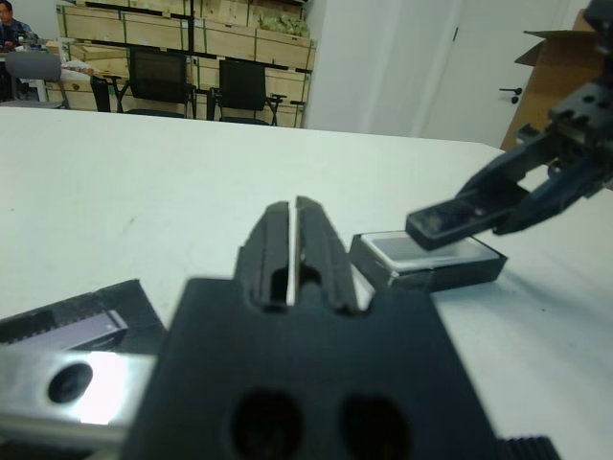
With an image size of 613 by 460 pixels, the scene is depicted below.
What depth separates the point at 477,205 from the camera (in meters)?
0.202

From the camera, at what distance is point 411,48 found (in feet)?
7.356

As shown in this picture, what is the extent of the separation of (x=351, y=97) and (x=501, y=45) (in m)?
1.056

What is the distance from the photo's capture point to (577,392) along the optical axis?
0.449ft

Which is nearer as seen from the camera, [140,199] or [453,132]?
[140,199]

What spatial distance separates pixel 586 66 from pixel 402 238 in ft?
6.512

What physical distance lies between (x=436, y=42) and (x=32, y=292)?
291.9 centimetres

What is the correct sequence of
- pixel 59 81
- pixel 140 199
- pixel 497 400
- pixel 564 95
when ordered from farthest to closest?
pixel 59 81 → pixel 564 95 → pixel 140 199 → pixel 497 400

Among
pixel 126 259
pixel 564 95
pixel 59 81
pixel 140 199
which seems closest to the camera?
pixel 126 259

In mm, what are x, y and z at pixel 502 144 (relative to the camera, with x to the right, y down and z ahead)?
(1452, -595, 1919)

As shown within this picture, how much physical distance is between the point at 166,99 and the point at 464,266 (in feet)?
8.003

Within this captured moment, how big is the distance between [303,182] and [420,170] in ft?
0.781

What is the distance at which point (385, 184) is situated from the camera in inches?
15.22

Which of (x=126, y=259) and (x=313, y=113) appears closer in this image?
(x=126, y=259)

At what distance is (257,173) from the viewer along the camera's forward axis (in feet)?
1.195

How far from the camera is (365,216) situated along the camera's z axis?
29.1 centimetres

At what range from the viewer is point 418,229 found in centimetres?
19.6

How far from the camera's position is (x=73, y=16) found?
206.1 centimetres

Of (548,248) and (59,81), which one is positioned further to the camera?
(59,81)

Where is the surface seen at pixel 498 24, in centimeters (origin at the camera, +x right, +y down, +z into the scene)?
(145.9, -144.7, 192.3)

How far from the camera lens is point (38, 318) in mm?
108

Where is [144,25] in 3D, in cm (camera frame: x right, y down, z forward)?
(-112.0, -158.5, 215.0)

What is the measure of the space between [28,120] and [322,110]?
2.135m
